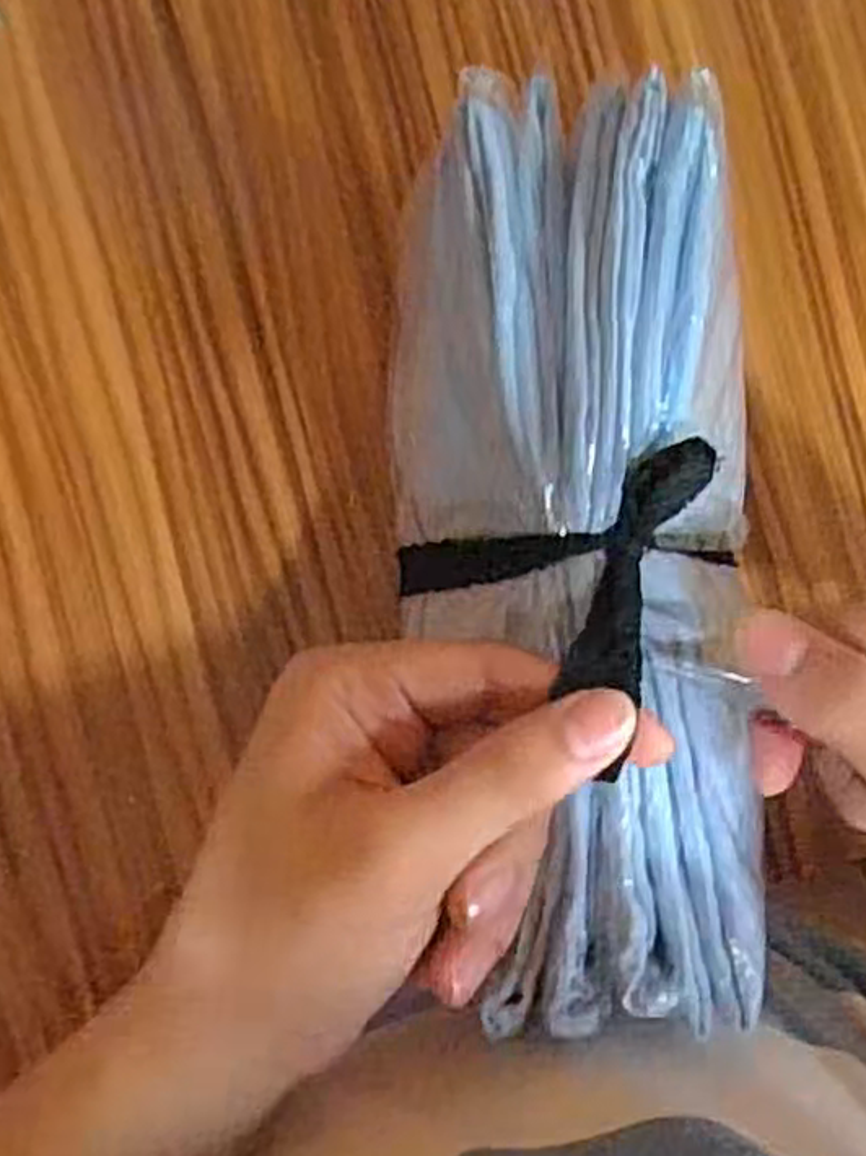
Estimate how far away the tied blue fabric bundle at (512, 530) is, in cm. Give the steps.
Opposite edges: (542, 72), (579, 1037)
Physical size ≈ 27.0 cm
Apparent size = √((579 − 542)² + (1037 − 72)²) = 966 px
Focal length ≈ 1110 px
Depth = focal length × physical size ÷ apparent size = 1110 × 27.0 ÷ 966 = 31.0 cm
